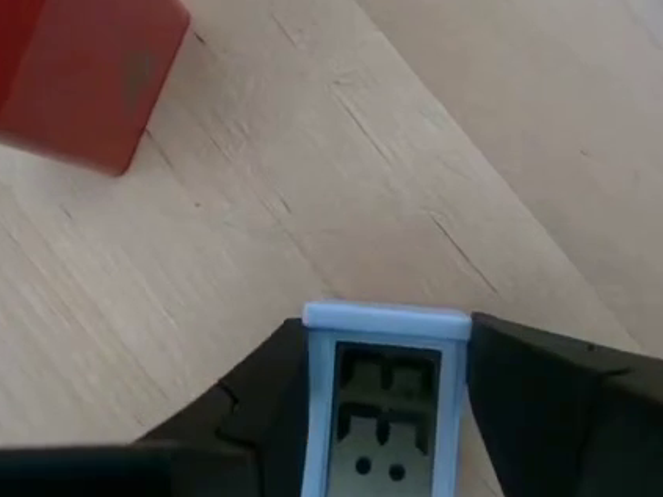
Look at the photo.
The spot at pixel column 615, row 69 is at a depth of 114 mm.
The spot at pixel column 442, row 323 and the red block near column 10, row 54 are 85 mm apart.
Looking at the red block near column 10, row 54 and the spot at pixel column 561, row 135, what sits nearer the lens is the red block near column 10, row 54.
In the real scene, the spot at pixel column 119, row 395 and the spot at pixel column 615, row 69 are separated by 138 mm, point to point.
